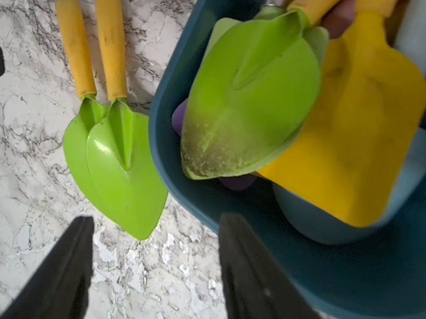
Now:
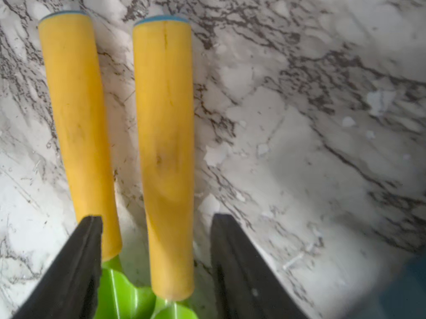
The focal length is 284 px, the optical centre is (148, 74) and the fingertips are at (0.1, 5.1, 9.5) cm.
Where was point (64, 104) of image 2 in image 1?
[66, 32]
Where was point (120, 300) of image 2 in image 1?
[96, 112]
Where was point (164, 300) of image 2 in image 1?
[113, 99]
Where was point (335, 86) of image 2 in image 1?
[182, 1]
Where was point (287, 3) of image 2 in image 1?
out of view
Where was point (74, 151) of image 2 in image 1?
[71, 50]
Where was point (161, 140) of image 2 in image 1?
[106, 33]
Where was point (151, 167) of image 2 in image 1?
[102, 44]
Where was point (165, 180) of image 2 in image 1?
[108, 47]
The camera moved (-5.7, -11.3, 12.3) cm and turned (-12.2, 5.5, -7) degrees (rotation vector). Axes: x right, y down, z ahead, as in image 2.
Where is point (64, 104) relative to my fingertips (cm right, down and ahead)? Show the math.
In image 1: (66, 32)
Lens distortion: small
Without the rotation = (66, 32) rotated by (12.2, -5.5, 7) degrees = (40, -48)
Parallax in y = -48 − 104 = -152 px
Pixels from centre = -48 − 74 = -122 px
Depth = (focal length × move down − pixels from centre × move ahead) / parallax = (284 × (-11.3) − (-122) × 12.3) / (-152) = (-3209.2 − (-1500.6)) / (-152) = -1708.6 / (-152) = 11.2 cm
Right of the camera = (x − centre x) × depth / focal length = (64 − 148) × 11.2 / 284 = -3.3 cm
Down from the camera = (y − centre y) × depth / focal length = (104 − 74) × 11.2 / 284 = 1.2 cm
Offset = (right, down, depth) − fingertips = (-3.3, 1.2, 11.2) − (0.1, 5.1, 9.5) = (-3.4, -3.9, 1.7) cm
Is that point where the fingertips would close? no
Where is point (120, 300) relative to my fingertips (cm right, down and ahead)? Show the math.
In image 1: (96, 112)
Lens distortion: small
Without the rotation = (96, 112) rotated by (12.2, -5.5, 7) degrees = (67, 43)
Parallax in y = 43 − 300 = -257 px
Pixels from centre = 43 − 74 = -31 px
Depth = (focal length × move down − pixels from centre × move ahead) / parallax = (284 × (-11.3) − (-31) × 12.3) / (-257) = (-3209.2 − (-381.3)) / (-257) = -2827.9 / (-257) = 11.0 cm
Right of the camera ≈ -1.1 cm
Down from the camera ≈ 8.2 cm
Offset = (right, down, depth) − fingertips = (-1.1, 8.2, 11.0) − (0.1, 5.1, 9.5) = (-1.2, 3.1, 1.5) cm
Is that point where the fingertips would close? no
